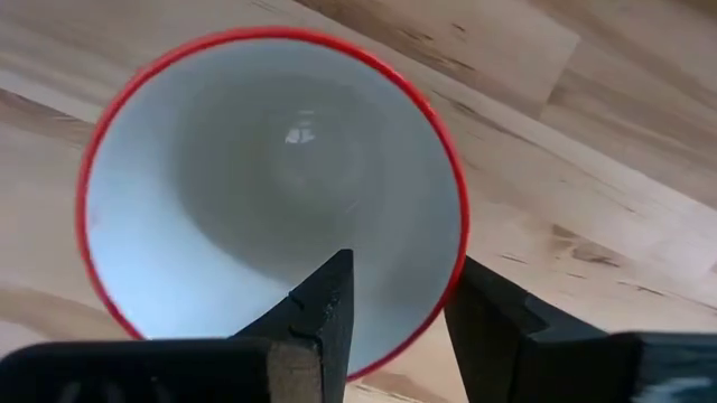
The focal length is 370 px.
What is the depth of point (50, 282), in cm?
18.7
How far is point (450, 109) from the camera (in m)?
0.179
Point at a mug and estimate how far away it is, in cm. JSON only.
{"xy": [270, 161], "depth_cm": 15.4}
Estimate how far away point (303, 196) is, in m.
0.162
